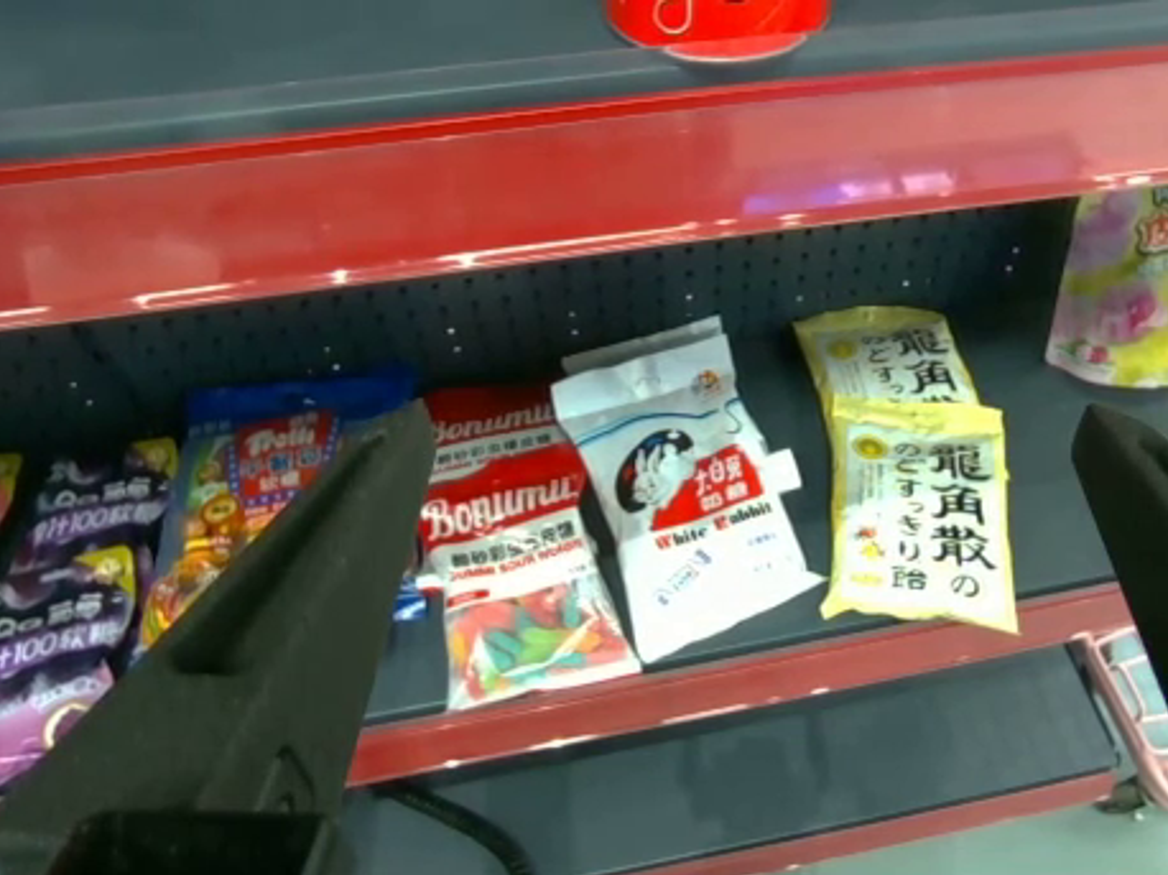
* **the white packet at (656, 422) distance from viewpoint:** 62.1 centimetres
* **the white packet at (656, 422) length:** 20.7 centimetres
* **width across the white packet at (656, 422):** 11.8 centimetres
